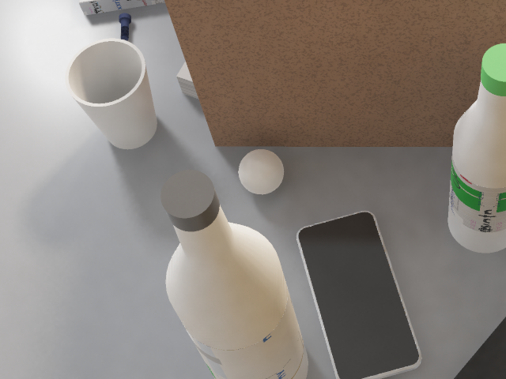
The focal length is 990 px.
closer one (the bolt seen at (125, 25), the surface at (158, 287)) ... The surface at (158, 287).
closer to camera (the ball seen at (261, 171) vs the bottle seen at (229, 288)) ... The bottle.
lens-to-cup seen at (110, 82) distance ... 91 centimeters.
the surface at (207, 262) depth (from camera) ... 58 centimeters.
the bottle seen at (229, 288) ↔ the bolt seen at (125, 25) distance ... 45 centimeters.
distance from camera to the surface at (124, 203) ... 89 centimeters.
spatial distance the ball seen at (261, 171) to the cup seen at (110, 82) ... 17 centimeters.
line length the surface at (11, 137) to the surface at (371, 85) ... 36 centimeters.
